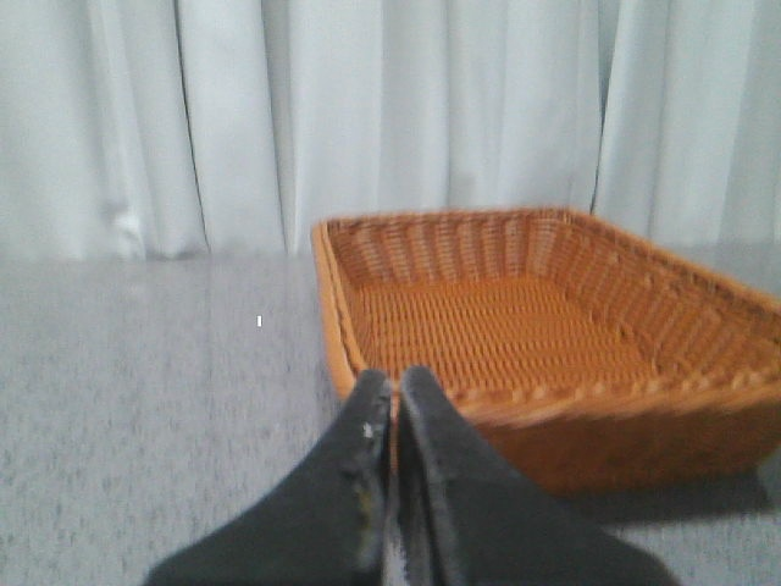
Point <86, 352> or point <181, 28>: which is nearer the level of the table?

point <86, 352>

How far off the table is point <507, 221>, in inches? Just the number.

2.4

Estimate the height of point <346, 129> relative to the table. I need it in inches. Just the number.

5.3

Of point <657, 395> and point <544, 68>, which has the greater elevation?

point <544, 68>

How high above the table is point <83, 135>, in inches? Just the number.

5.0

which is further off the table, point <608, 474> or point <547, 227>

point <547, 227>

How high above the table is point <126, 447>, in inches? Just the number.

0.0

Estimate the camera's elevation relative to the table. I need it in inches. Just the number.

7.0

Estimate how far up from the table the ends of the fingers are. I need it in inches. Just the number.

4.4

